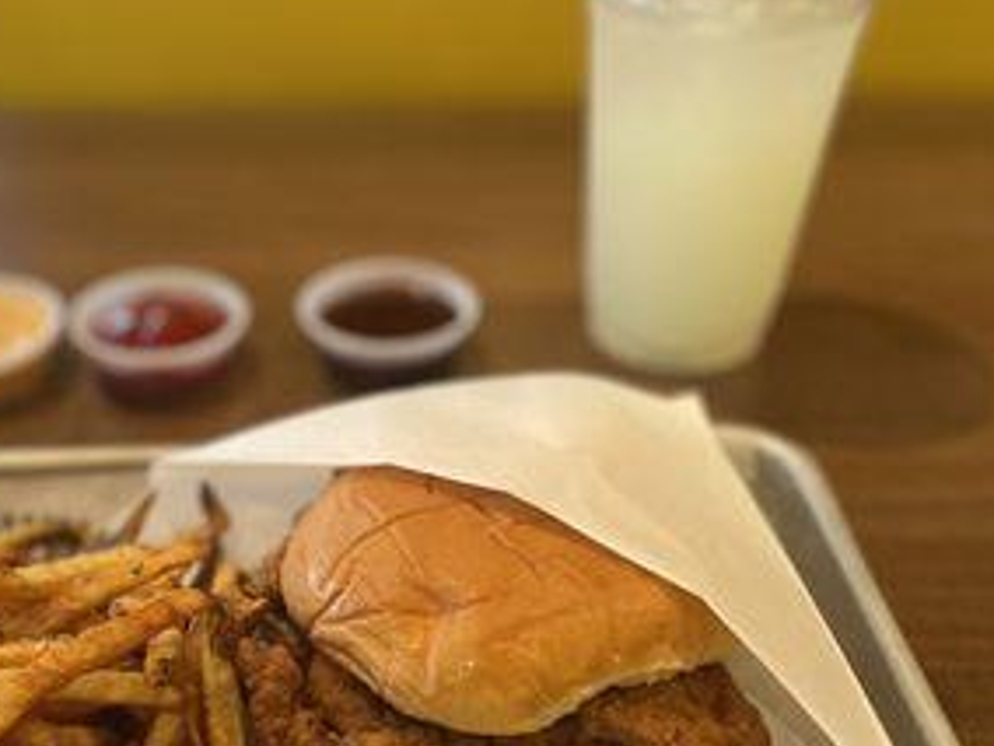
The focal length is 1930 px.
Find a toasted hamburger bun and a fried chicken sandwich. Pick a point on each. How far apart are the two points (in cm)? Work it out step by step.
Toasted hamburger bun: pixel (481, 604), depth: about 47.0 cm
Fried chicken sandwich: pixel (491, 677), depth: about 46.2 cm
Difference across the image: about 1.7 cm
Depth difference = 47.0 - 46.2 = 0.8 cm
Straight-line distance = sqrt(difference across the image^2 + depth difference^2) = sqrt(1.7^2 + 0.8^2) = 1.9 cm
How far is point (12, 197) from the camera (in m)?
0.795
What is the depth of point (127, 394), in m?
0.648
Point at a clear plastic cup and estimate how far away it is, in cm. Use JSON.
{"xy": [712, 113], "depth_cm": 59.2}
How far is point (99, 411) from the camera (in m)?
0.654
